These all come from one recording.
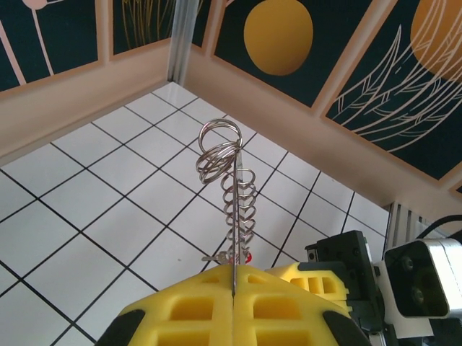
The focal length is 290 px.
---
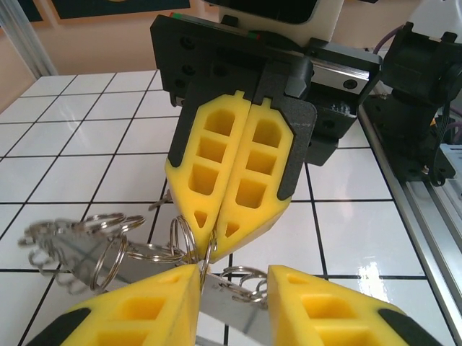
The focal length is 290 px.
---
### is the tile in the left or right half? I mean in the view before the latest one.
left

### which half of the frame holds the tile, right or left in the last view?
right

